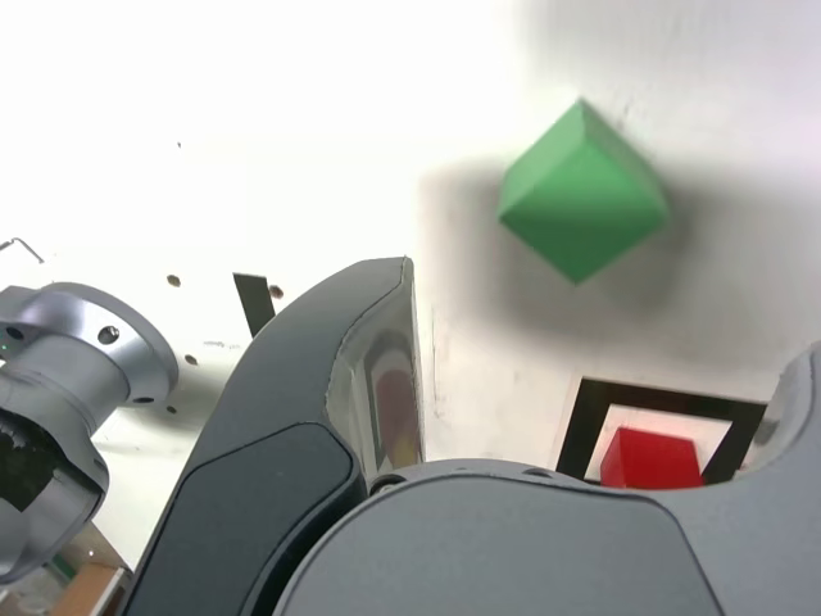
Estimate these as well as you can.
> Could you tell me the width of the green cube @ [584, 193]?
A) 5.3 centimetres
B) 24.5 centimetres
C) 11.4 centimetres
A
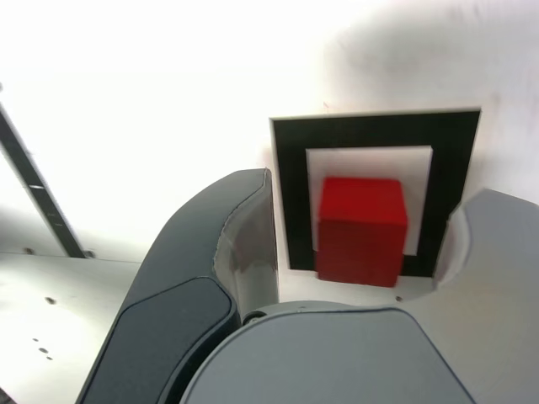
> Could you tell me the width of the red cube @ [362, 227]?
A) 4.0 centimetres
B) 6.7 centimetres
A
